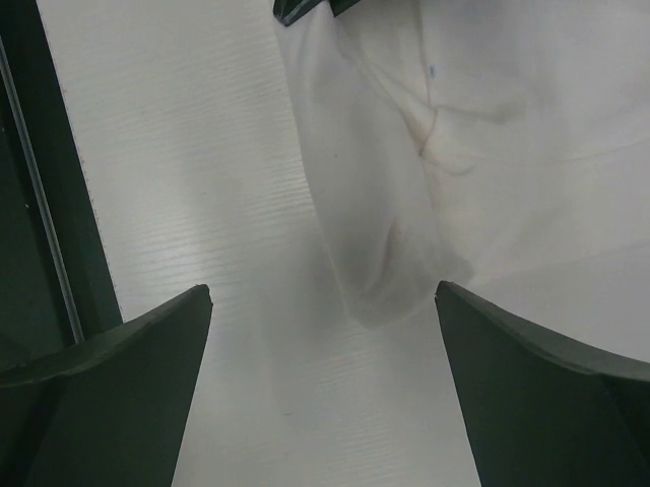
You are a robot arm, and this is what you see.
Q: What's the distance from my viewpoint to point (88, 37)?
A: 24.0 cm from the camera.
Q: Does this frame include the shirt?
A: yes
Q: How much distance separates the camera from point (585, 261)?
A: Depth: 24.9 cm.
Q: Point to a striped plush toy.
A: This photo doesn't show any striped plush toy.
